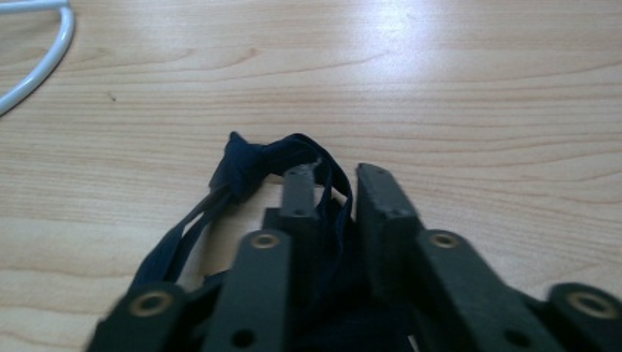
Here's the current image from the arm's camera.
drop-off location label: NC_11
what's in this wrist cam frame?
A black two-jaw gripper is over a knotted dark blue strip of fabric on a light wood-grain surface, with part of a pale curved object at the top left.

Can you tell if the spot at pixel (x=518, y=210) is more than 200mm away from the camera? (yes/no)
No.

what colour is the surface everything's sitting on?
It's a light tan wood colour.

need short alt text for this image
Gripper at knotted navy fabric strip

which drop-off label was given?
The drop-off label is NC_11.

